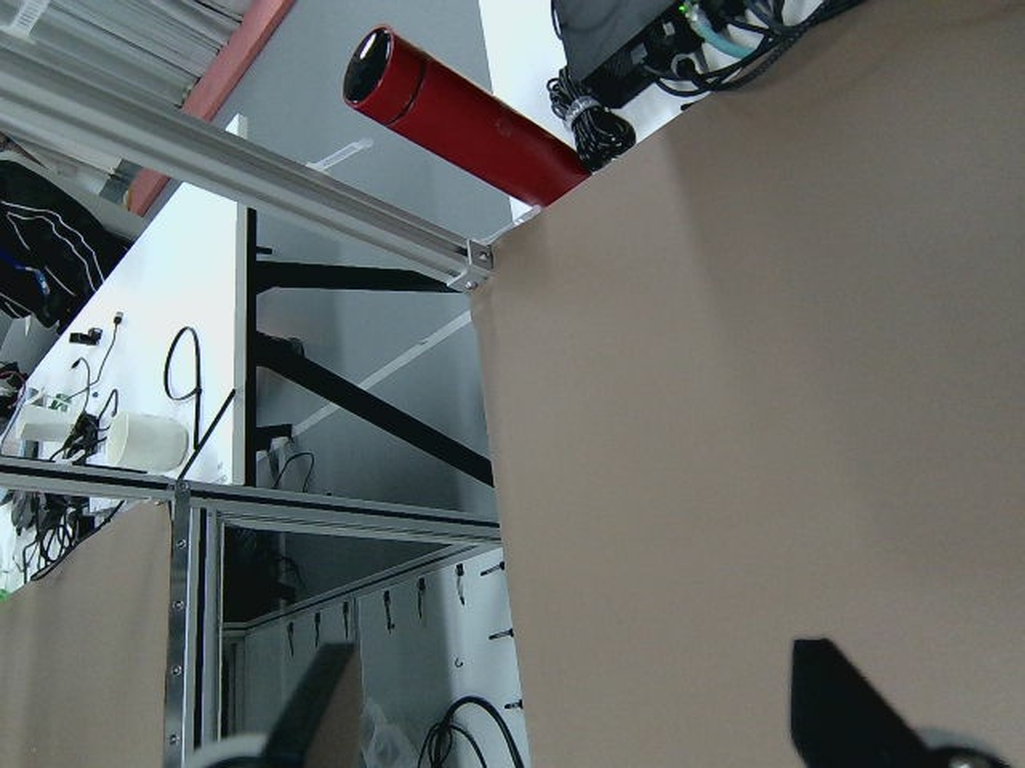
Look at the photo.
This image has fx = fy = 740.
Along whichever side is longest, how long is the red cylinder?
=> Roughly 8.3 inches at its longest.
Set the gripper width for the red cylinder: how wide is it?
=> Looks like 2.6 inches.
